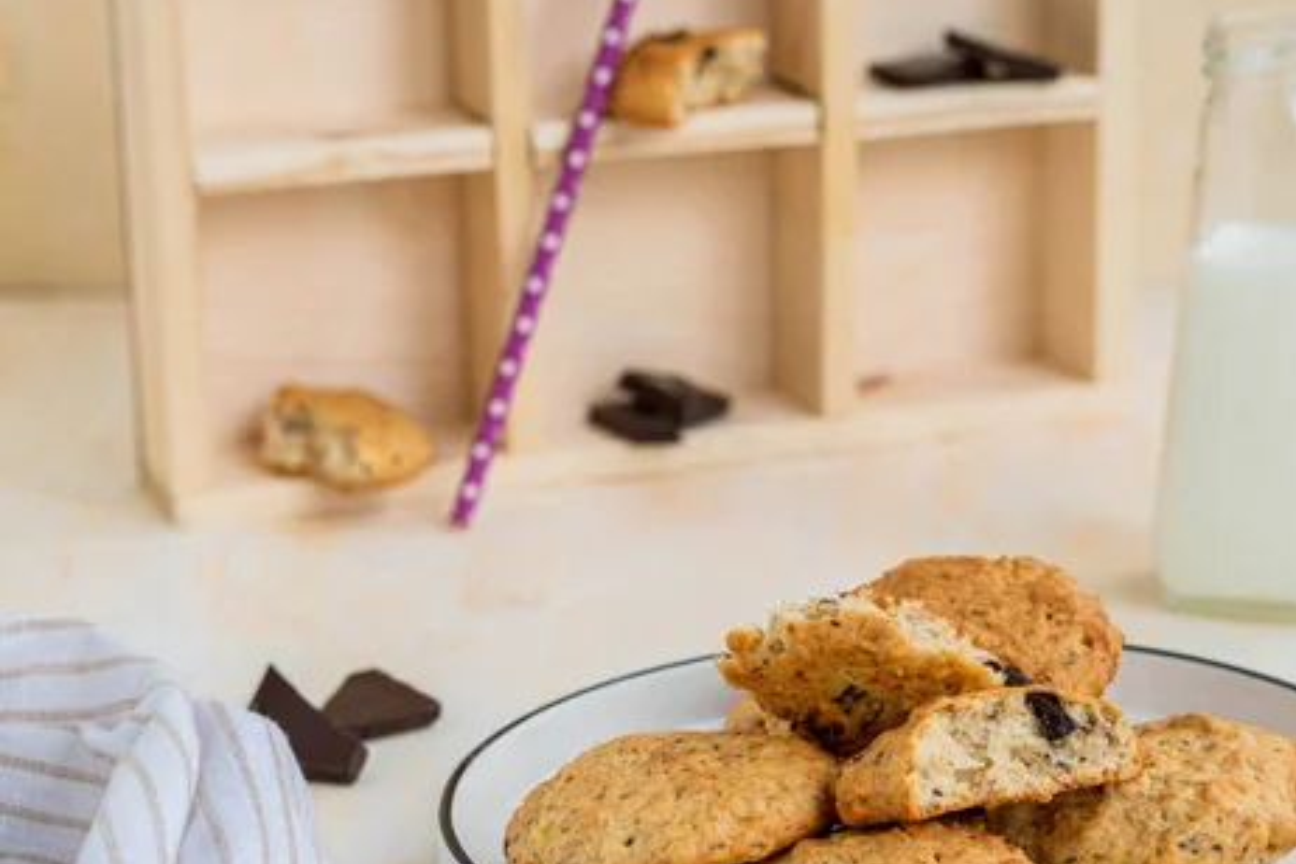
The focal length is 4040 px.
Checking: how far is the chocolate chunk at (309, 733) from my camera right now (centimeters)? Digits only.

93.6

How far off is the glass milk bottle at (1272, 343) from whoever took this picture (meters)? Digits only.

1.027

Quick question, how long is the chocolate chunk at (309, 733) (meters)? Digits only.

0.032

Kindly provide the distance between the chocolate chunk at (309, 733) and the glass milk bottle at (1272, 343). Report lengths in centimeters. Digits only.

26.7

